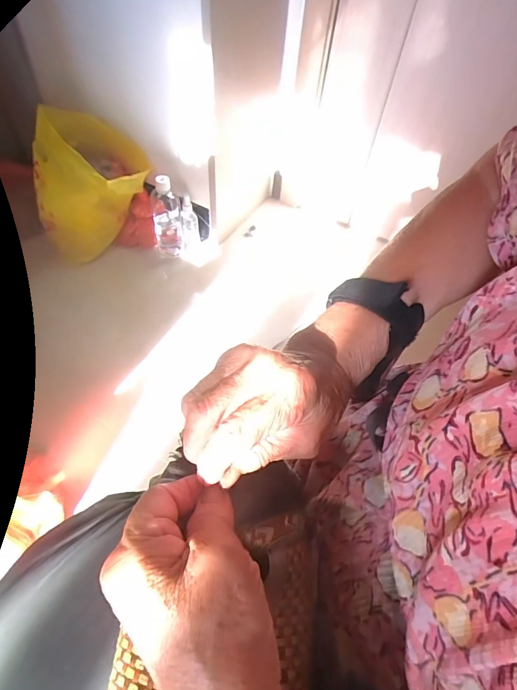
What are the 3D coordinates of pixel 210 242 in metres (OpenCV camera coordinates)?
(-0.123, -0.261, 0.988)

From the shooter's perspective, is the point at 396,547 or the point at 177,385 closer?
the point at 396,547

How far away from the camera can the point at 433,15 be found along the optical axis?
0.695 m

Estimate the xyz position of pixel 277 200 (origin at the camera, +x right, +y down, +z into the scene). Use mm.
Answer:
(57, -429, 1153)

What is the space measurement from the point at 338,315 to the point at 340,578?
164mm

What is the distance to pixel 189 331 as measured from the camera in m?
0.868

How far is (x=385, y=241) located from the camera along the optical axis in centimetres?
105.6

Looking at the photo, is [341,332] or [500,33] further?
[500,33]

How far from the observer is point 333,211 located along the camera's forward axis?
3.520ft

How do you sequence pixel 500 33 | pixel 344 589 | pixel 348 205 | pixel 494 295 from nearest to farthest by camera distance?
pixel 494 295, pixel 344 589, pixel 500 33, pixel 348 205

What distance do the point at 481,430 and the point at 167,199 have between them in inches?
35.82

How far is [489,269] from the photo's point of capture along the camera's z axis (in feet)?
0.877

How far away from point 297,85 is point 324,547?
1.100 m

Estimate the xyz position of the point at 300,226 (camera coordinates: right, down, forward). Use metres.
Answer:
(0.120, -0.342, 1.121)

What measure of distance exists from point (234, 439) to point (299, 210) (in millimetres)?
1048

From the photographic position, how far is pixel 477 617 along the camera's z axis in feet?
0.475

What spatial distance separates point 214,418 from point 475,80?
98.1 cm

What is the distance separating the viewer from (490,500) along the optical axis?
0.482ft

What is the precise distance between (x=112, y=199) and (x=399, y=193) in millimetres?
691

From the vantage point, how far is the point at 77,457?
0.679 metres

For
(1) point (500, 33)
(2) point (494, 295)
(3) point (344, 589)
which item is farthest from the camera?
(1) point (500, 33)

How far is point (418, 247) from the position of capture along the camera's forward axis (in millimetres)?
273

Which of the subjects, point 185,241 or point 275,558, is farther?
point 185,241
